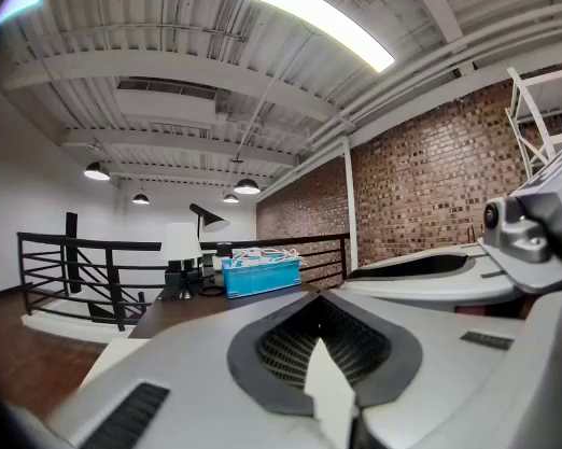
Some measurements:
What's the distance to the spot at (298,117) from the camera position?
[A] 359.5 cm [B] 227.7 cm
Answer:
[B] 227.7 cm
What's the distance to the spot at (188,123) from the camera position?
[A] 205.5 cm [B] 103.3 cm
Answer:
[A] 205.5 cm
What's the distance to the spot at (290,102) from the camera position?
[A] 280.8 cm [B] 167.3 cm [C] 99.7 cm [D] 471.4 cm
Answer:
[B] 167.3 cm
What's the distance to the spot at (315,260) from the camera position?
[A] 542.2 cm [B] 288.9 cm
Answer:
[B] 288.9 cm
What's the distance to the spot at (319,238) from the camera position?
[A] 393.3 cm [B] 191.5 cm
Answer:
[B] 191.5 cm
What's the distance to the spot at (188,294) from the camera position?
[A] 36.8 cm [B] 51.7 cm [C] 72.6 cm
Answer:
[C] 72.6 cm
